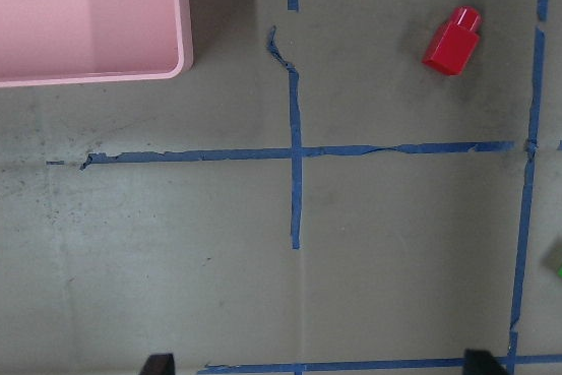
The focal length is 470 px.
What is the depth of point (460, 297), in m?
0.511
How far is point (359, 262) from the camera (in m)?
0.501
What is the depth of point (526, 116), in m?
0.471
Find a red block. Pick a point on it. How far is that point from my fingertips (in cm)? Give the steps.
Where the fingertips would meet: at (316, 363), depth: about 16.0 cm
Red block: at (454, 41), depth: about 42.6 cm
Ahead = object depth - fingertip depth = 42.6 - 16.0 = 26.6 cm
Right of the fingertips: about 14.4 cm
Down from the fingertips: about -19.5 cm
Straight-line distance = sqrt(ahead^2 + right^2 + down^2) = sqrt(26.6^2 + 14.4^2 + (-19.5)^2) = 36.0 cm
